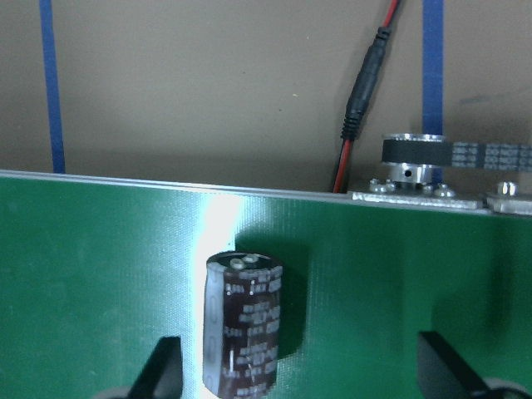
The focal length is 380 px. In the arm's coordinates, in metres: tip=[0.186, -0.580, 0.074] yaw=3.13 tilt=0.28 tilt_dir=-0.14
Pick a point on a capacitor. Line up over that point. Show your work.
Capacitor: pixel (243, 286)
Where the gripper would land: (298, 337)
Gap right in the image ≈ -0.016 m
Gap up in the image ≈ 0.028 m
Image right, in the arm's axes = (cos(yaw), sin(yaw)) = (cos(3.13), sin(3.13)) = (-1.000, 0.012)
Image up, in the arm's axes = (-sin(yaw), cos(yaw)) = (-0.012, -1.000)
Move = gap right × image right + gap up × image up = -0.016 × (-1.000, 0.012) + 0.028 × (-0.012, -1.000) = (0.016, -0.028) m
Goal = tip + move = (0.186, -0.580) + (0.016, -0.028) = (0.202, -0.608) m
Length of the move = √(0.016² + (-0.028)²) = 0.032 m
Lined up before moving (within 0.02 m)? 0.032 ≥ 0.02, so no
